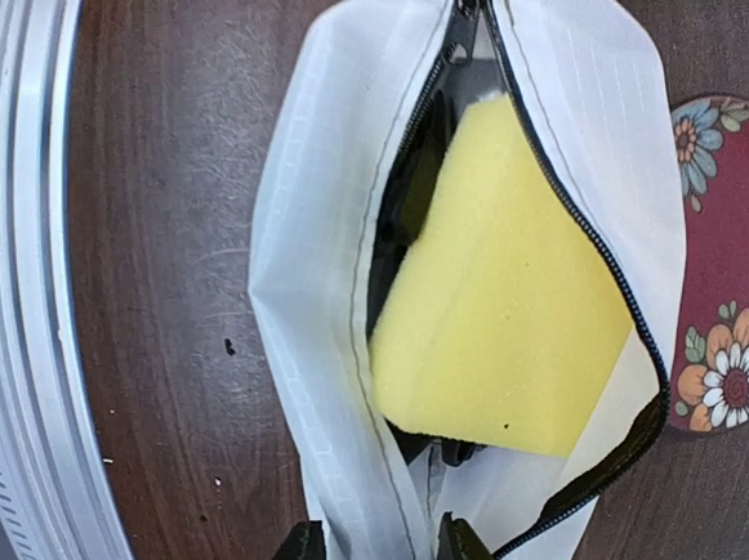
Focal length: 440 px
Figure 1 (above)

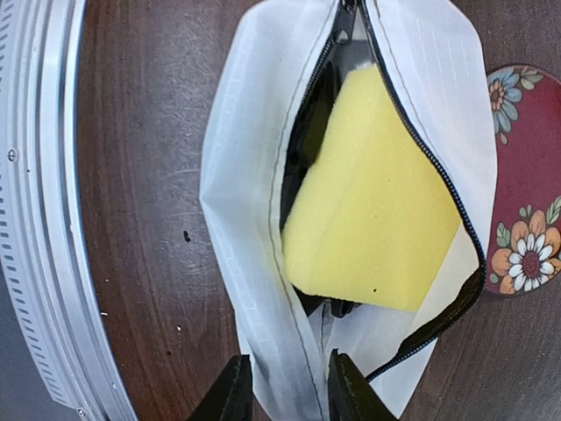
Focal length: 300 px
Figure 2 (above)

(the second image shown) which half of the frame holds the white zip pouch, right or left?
right
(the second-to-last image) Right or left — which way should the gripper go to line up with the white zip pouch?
right
